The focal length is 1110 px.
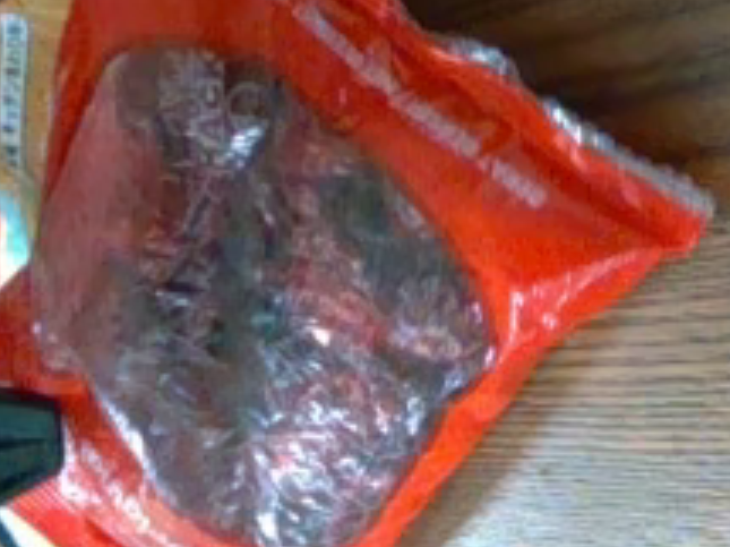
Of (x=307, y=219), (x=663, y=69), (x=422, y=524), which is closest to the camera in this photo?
(x=663, y=69)

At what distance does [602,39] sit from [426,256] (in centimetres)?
4.2

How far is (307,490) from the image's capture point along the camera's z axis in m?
0.189

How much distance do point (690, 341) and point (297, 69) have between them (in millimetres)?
72

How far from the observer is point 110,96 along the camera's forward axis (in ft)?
0.628

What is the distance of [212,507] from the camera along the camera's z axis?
0.199m

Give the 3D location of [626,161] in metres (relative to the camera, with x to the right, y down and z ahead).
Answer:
(0.037, -0.016, 0.153)

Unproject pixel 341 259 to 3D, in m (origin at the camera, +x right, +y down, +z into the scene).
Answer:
(-0.003, -0.002, 0.173)

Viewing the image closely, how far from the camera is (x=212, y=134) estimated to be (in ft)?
0.590

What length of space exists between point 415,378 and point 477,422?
1.4 cm

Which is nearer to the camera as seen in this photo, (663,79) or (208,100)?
(663,79)

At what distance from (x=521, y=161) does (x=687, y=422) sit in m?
0.048

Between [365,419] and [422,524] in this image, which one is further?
[422,524]

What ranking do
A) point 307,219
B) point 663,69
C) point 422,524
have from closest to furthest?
point 663,69 → point 307,219 → point 422,524

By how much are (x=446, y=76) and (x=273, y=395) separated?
0.201 feet

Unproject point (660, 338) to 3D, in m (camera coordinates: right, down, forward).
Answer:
(0.045, 0.010, 0.166)

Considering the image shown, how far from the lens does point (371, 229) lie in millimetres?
169

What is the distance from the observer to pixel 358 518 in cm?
18.8

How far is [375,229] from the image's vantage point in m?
0.168

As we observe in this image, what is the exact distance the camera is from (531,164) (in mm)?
157

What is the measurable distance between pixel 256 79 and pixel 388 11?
0.025m

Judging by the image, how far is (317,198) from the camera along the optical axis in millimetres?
173

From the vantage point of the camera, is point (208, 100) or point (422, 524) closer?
point (208, 100)
